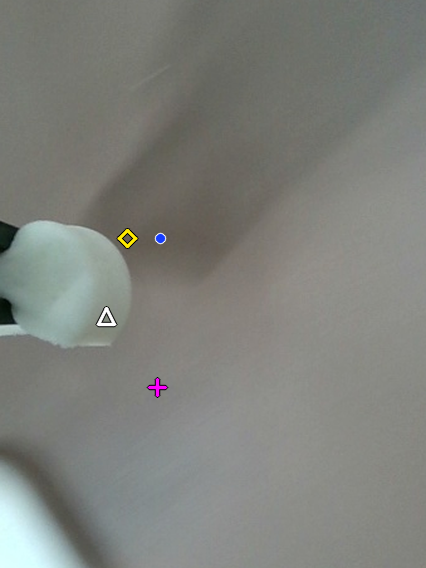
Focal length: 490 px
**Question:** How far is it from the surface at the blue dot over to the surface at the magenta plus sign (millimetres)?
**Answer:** The distance from the surface at the blue dot to the surface at the magenta plus sign is 64 mm.

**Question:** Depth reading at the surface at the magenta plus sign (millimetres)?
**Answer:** The camera sees the surface at the magenta plus sign at a depth of 207 mm.

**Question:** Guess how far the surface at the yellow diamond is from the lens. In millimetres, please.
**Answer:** The estimated depth of the surface at the yellow diamond from the camera is 209 mm.

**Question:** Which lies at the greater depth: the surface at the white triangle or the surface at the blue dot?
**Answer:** In this photo, of the surface at the white triangle and the surface at the blue dot, the more distant one is the surface at the blue dot.

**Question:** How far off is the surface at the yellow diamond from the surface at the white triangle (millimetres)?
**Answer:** The surface at the white triangle and the surface at the yellow diamond sit about 77 mm from each other.

